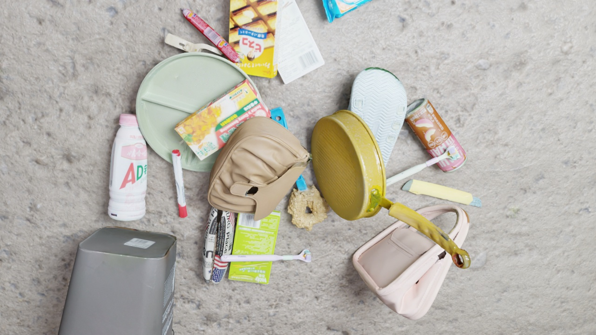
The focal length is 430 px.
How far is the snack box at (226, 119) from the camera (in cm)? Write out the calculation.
Edge pixels: (186, 144), (260, 96)
True span across the line of sight ≈ 15.6 cm
Span in the image = √((260 - 186)² + (144 - 96)²) = 88 px
Depth = focal length · true span / span in the image = 430 · 15.6 / 88 = 76.2 cm
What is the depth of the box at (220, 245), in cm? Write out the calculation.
Edge pixels: (223, 210), (213, 282)
True span across the line of sight ≈ 14.5 cm
Span in the image = √((223 - 213)² + (282 - 210)²) = 73 px
Depth = focal length · true span / span in the image = 430 · 14.5 / 73 = 85.4 cm
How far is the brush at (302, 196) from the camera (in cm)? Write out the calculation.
Edge pixels: (271, 109), (323, 220)
True span across the line of sight ≈ 24.2 cm
Span in the image = √((323 - 271)² + (220 - 109)²) = 123 px
Depth = focal length · true span / span in the image = 430 · 24.2 / 123 = 84.6 cm
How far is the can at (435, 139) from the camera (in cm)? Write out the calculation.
Edge pixels: (411, 102), (457, 168)
True span across the line of sight ≈ 15.5 cm
Span in the image = √((457 - 411)² + (168 - 102)²) = 80 px
Depth = focal length · true span / span in the image = 430 · 15.5 / 80 = 83.3 cm
